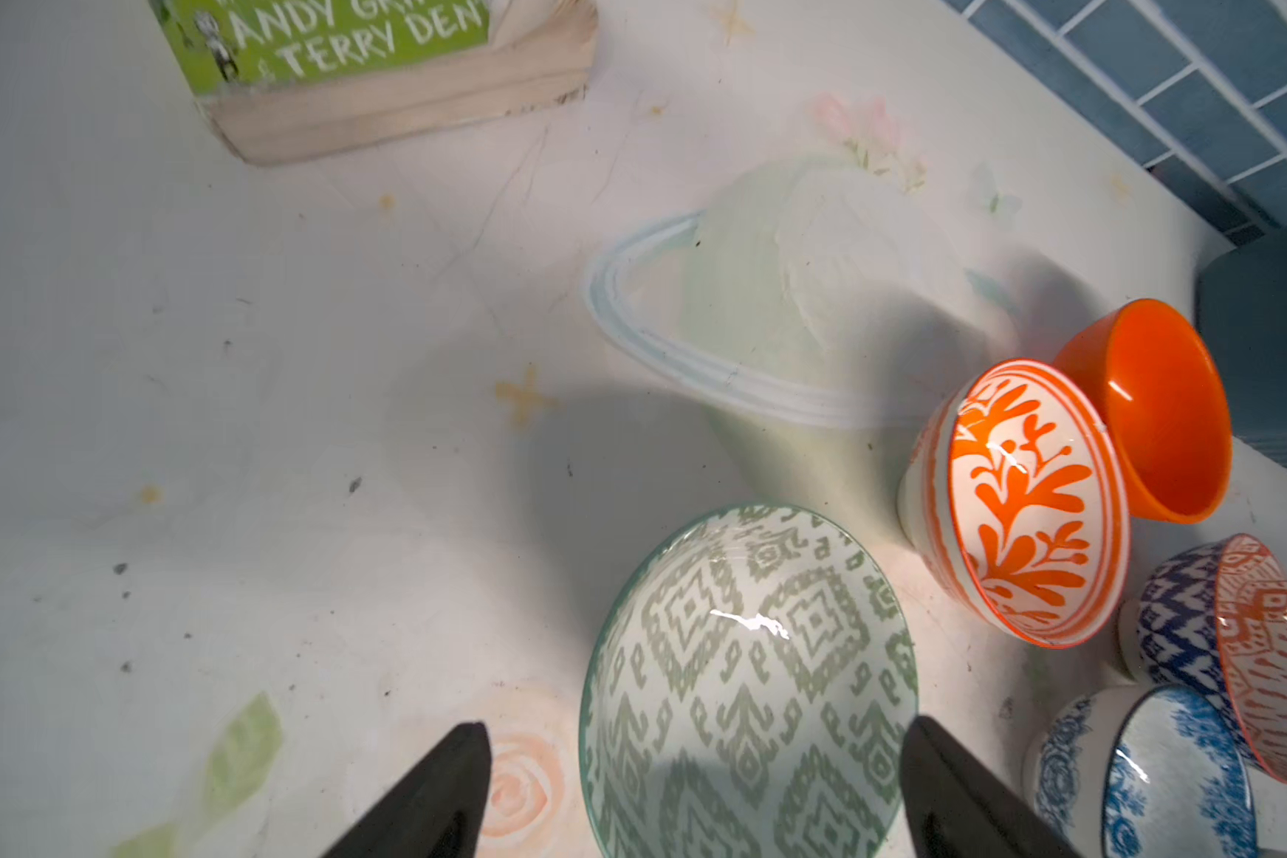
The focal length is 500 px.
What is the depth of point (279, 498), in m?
0.16
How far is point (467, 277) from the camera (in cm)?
19.0
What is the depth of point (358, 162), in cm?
18.0
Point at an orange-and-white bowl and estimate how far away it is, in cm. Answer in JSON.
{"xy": [1011, 502], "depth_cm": 25.3}
